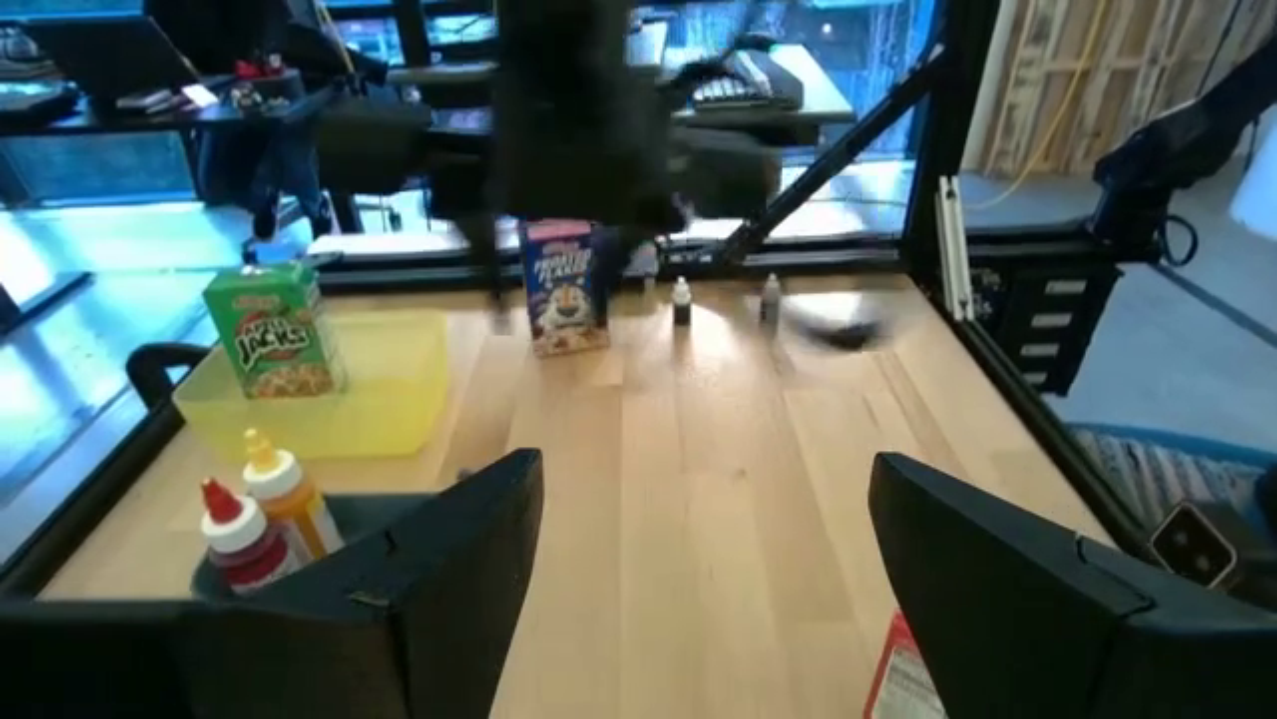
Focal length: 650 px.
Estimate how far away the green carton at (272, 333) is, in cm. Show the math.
True size ~ 8.3 cm
Opposite edges: (225, 348), (325, 317)
Apparent size = sqrt((325 - 225)**2 + (348 - 317)**2) = 105 px
Distance from the camera = focal length * true size / apparent size = 650 * 8.3 / 105 = 51.4 cm
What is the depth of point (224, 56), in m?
1.96
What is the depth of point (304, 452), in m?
0.52
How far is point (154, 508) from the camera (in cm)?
47.8
